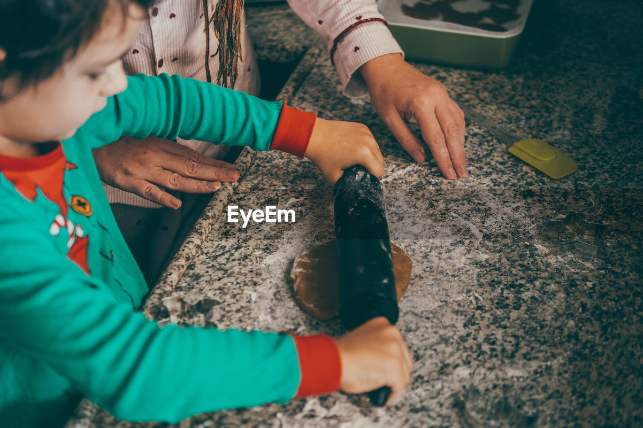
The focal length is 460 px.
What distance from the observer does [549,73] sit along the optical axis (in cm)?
110

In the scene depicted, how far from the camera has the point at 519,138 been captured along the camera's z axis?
92 centimetres

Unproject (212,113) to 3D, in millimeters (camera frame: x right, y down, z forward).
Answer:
(-189, -175, 801)

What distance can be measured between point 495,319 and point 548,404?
0.12 meters

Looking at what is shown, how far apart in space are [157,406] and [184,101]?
504 millimetres

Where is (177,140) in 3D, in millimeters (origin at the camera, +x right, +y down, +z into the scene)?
(-323, -164, 1036)

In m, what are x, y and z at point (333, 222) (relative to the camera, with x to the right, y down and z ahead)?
(0.02, 0.01, 0.77)

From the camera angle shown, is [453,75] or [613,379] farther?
[453,75]

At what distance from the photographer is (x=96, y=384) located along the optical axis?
0.46 metres

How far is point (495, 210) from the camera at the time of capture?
781 millimetres

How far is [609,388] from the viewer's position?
56 centimetres

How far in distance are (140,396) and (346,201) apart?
1.24 feet

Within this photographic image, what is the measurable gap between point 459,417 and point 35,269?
0.48 metres

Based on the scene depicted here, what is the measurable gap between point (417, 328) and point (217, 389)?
27 centimetres

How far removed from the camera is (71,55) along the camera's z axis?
1.47 feet

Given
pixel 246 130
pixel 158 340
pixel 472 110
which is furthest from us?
pixel 472 110

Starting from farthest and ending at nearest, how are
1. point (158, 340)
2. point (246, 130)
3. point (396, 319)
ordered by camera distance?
point (246, 130), point (396, 319), point (158, 340)

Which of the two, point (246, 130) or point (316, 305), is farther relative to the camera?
point (246, 130)

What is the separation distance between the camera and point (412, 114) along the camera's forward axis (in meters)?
0.90

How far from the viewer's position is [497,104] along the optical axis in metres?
1.01

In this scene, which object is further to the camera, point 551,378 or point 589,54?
point 589,54

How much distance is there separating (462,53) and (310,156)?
514mm

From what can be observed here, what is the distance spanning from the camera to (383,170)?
82 cm
